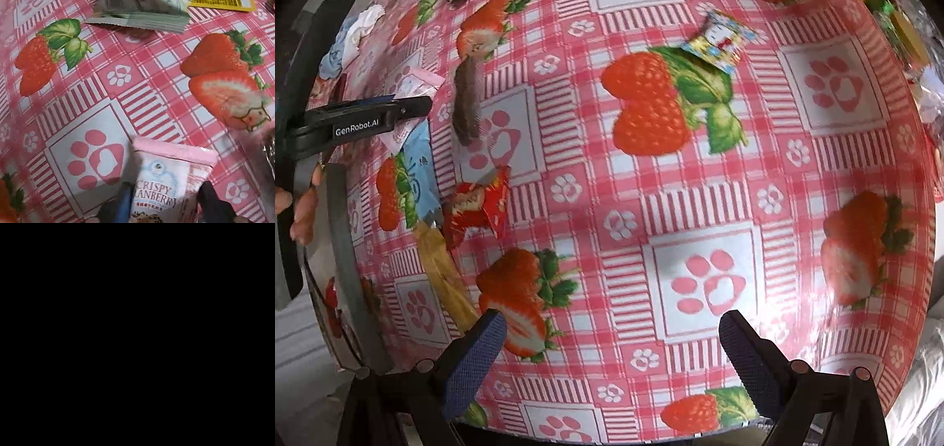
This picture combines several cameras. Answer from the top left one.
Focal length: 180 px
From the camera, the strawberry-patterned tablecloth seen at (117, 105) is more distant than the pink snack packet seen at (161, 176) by three centimetres.
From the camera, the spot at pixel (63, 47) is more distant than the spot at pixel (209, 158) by five centimetres.
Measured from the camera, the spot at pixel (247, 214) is ten centimetres away.
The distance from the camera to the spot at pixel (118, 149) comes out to thirteen centimetres.
